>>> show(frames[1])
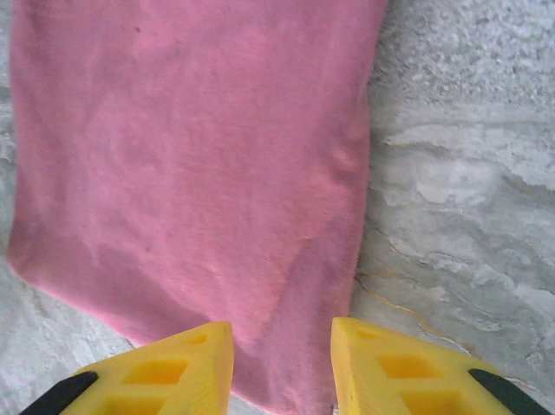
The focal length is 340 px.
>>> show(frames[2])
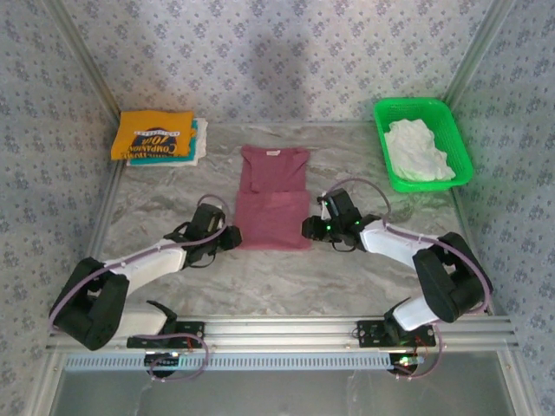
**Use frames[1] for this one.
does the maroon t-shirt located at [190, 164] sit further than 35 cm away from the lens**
Nope

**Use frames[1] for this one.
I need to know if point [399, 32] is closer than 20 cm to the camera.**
Yep

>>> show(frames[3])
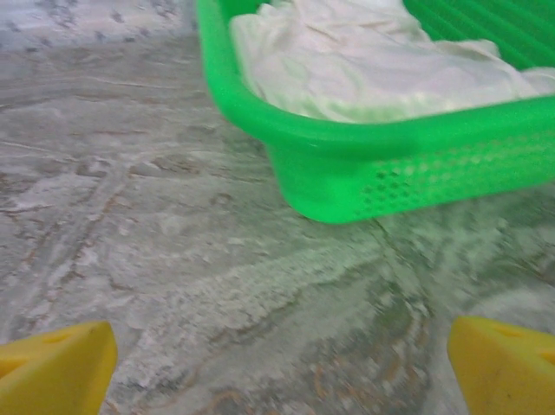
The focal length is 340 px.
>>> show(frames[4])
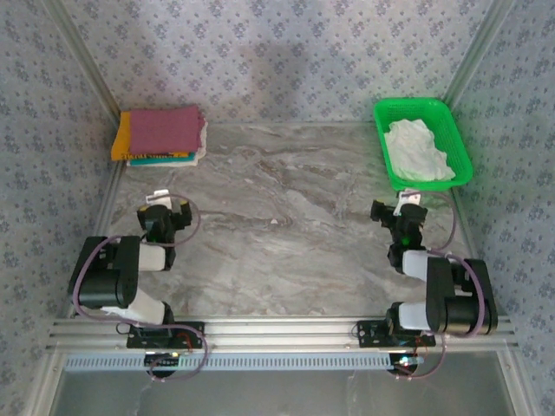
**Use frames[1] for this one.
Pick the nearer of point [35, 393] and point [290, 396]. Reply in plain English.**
Measured from the camera, the closer of point [35, 393] and point [290, 396] is point [290, 396].

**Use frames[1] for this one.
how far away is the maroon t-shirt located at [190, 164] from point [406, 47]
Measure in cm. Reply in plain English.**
The segment joining point [406, 47] and the maroon t-shirt located at [190, 164] has a length of 9.9 cm.

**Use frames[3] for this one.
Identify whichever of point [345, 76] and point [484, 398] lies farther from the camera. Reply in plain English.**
Between point [345, 76] and point [484, 398], the greater distance from the camera belongs to point [345, 76].

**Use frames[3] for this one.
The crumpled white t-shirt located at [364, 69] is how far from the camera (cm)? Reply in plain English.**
Judging by eye, the crumpled white t-shirt located at [364, 69] is 23.3 cm from the camera.

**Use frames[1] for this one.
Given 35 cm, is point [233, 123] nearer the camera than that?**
Yep

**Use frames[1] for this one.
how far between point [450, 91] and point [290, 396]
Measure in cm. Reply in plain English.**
The distance from point [450, 91] to point [290, 396] is 12.5 cm.

